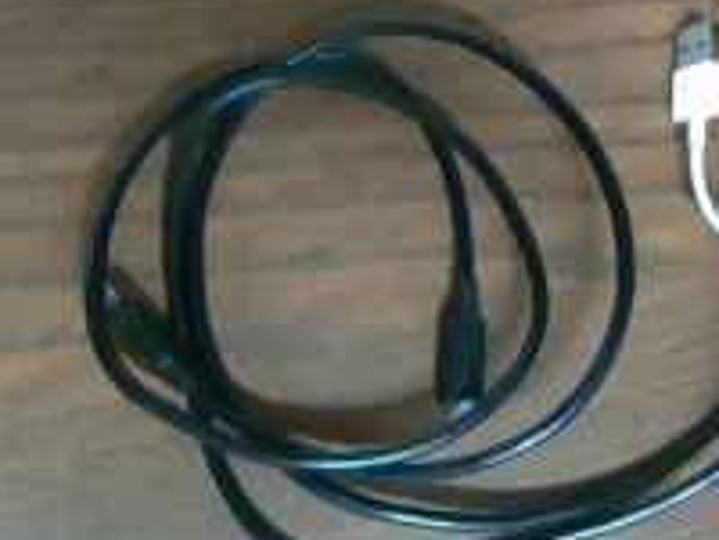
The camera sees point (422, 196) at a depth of 301 millimeters.
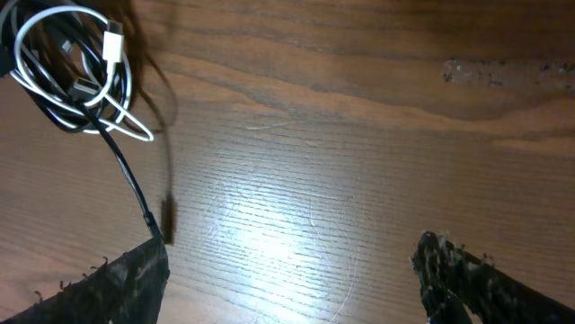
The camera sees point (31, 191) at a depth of 277 millimeters.
